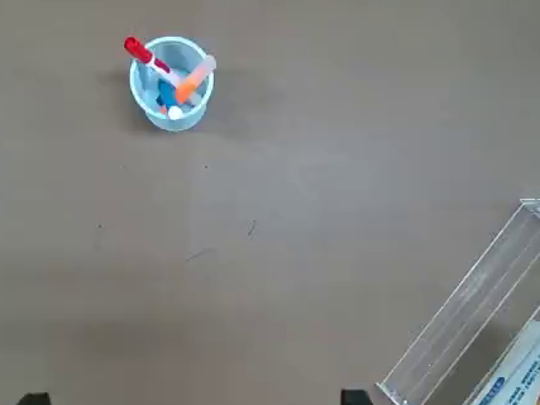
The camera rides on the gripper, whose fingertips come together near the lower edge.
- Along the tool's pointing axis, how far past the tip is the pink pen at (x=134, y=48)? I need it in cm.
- 36.6 cm more.
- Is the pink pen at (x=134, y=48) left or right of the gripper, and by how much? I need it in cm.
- It's 8.8 cm left.
